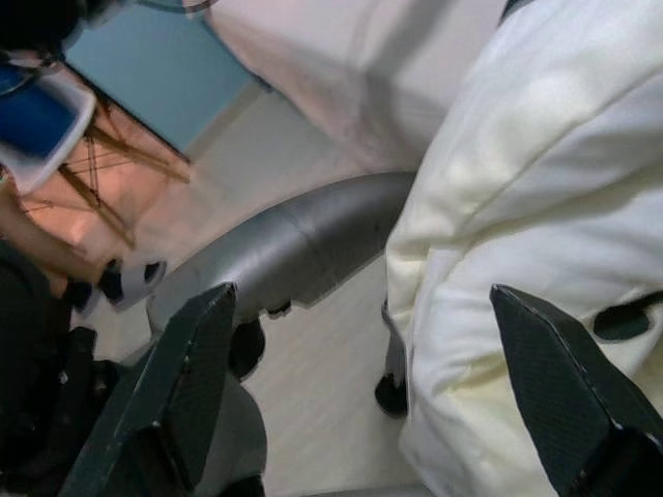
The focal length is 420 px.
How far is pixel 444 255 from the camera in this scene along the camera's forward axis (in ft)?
0.635

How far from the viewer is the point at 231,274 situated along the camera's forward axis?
32.2 centimetres

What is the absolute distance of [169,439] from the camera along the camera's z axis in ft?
0.230

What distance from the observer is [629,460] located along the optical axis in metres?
0.067

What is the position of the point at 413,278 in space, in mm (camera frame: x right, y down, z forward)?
(46, 19, 232)

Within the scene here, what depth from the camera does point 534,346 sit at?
91mm

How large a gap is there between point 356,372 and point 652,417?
855 mm

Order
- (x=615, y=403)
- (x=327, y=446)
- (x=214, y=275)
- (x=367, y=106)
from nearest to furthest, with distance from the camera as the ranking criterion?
(x=615, y=403)
(x=214, y=275)
(x=367, y=106)
(x=327, y=446)

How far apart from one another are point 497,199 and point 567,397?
0.087 m

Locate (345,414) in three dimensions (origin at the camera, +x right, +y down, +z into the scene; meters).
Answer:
(0.032, 0.349, 0.858)

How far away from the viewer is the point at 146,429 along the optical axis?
2.63 inches

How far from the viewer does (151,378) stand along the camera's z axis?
7.4 cm

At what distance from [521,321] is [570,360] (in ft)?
0.065

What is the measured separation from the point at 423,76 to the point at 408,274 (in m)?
0.222

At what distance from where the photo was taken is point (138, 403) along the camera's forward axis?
2.76 inches

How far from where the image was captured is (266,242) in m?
0.338

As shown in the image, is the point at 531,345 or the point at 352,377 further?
the point at 352,377

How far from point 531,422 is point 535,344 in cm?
1.7

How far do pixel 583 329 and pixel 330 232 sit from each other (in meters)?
0.268

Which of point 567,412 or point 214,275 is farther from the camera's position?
point 214,275

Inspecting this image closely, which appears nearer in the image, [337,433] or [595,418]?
[595,418]

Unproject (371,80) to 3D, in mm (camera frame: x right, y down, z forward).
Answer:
(44, -172, 442)

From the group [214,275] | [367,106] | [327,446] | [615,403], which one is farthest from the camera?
[327,446]
